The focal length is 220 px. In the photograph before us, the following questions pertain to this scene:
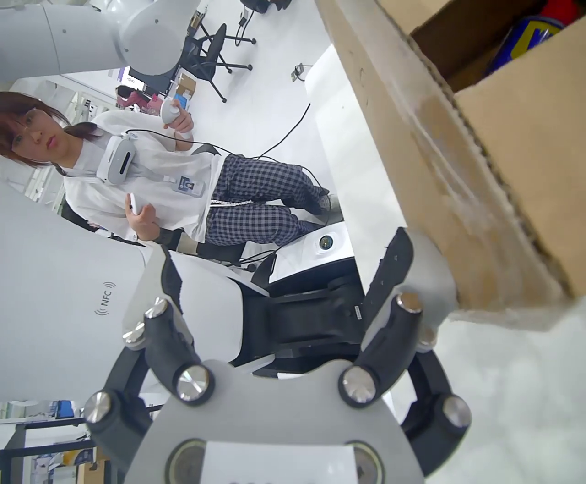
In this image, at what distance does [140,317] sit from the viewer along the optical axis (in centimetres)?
7.9

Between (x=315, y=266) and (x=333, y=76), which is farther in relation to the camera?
(x=315, y=266)

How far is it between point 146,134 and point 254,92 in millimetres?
1660

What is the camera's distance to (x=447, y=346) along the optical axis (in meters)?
0.235

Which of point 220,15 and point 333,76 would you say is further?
point 220,15

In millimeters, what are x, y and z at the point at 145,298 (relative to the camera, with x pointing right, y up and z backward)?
(-55, -26, -85)

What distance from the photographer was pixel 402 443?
46mm

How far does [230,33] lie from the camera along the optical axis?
270.3cm

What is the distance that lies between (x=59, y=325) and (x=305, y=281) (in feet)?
2.142

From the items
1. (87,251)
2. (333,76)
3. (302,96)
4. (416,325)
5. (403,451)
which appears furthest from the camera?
(302,96)

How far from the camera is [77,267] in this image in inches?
9.19

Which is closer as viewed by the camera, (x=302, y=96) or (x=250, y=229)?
(x=250, y=229)

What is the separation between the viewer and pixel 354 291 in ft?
2.172

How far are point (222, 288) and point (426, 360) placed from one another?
0.358m

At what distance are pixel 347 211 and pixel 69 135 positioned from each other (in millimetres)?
820

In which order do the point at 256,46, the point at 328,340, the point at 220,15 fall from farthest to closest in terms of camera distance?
the point at 220,15 → the point at 256,46 → the point at 328,340

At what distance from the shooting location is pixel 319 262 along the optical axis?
0.698 metres

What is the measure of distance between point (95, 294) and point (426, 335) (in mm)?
307

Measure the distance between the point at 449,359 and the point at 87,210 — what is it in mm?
980

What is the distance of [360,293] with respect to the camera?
0.654 metres

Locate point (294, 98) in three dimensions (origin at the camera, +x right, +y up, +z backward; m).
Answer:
(0.083, 0.975, -1.563)

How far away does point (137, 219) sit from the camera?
730 mm

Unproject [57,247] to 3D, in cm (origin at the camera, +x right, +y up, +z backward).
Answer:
(-25.1, -1.7, -23.1)
